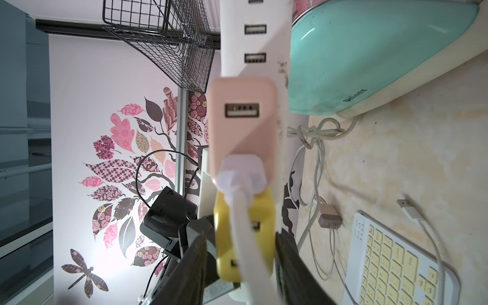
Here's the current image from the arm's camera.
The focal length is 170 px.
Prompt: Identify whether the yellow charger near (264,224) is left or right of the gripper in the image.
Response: right

